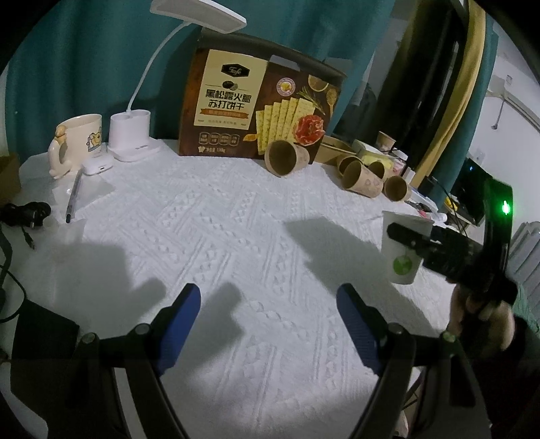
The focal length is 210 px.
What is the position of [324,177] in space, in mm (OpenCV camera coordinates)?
(135, -126, 473)

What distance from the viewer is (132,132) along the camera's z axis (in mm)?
301

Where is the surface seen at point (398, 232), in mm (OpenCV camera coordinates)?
(145, 3, 198)

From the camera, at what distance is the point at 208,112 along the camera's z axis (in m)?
0.327

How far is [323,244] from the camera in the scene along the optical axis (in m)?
0.289

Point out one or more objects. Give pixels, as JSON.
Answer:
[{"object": "pen", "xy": [73, 196]}]

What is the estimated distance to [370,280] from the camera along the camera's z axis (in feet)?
0.854

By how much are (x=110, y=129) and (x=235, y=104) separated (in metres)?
0.251

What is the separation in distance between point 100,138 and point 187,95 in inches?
7.28

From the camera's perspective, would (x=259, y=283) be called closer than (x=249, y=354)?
No

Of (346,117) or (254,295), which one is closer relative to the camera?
(254,295)

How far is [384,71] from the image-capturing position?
0.900 meters

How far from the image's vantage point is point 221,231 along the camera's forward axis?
24.9 centimetres

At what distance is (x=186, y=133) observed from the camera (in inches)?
13.37

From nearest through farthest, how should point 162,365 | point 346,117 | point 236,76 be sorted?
1. point 162,365
2. point 236,76
3. point 346,117

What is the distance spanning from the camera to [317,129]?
44.3 centimetres

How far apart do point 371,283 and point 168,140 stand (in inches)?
19.21

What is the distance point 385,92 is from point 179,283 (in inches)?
58.53
